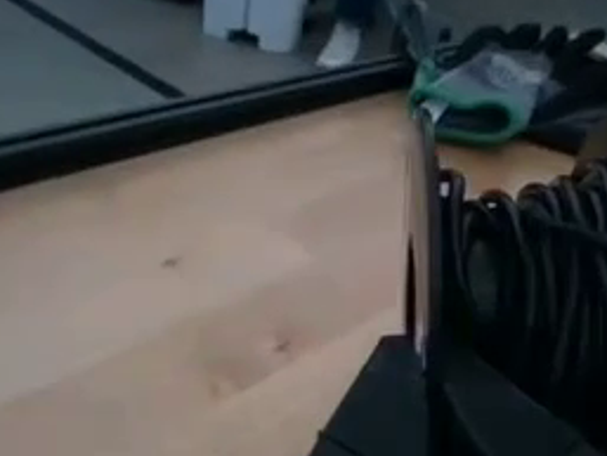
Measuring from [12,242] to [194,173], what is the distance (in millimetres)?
107

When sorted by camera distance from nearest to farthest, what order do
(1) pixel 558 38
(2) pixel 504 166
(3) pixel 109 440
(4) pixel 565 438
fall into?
(4) pixel 565 438 < (3) pixel 109 440 < (2) pixel 504 166 < (1) pixel 558 38

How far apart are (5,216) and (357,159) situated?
0.20m

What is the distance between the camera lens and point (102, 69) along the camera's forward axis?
2535 mm

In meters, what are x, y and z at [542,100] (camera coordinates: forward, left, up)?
(0.520, -0.165, 0.088)

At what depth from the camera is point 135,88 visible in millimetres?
2446

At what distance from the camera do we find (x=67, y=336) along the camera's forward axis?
11.68 inches

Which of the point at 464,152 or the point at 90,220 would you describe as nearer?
the point at 90,220

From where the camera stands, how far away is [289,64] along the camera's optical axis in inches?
111.57

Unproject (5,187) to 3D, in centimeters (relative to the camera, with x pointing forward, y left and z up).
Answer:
(37.7, 14.1, 1.9)

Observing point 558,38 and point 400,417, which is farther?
point 558,38

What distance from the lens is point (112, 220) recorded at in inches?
14.47

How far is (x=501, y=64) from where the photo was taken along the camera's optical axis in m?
0.56

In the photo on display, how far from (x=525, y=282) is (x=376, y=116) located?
40.9cm

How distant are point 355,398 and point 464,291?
1.51 inches

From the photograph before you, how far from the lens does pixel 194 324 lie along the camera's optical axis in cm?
31.2

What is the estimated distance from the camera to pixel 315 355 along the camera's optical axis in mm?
306
